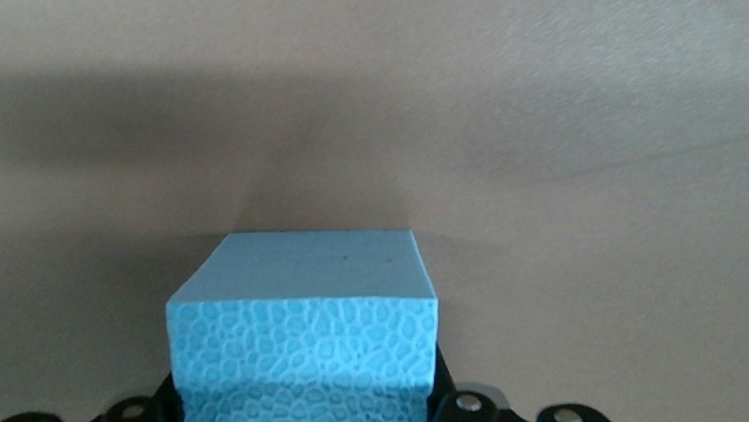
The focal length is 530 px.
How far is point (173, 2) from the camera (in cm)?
16.3
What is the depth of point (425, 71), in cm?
16.2
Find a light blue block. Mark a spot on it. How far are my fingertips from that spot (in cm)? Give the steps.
Where the fingertips would meet: at (314, 352), depth ≈ 16.4 cm
Light blue block: at (306, 332), depth ≈ 11.2 cm
Forward = object depth − fingertip depth = 11.2 − 16.4 = -5.2 cm
Right of the fingertips ≈ 0.2 cm
Down from the fingertips ≈ -2.3 cm
Total distance = √(forward² + right² + down²) = √((-5.2)² + 0.2² + (-2.3)²) = 5.7 cm
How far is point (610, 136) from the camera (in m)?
0.162
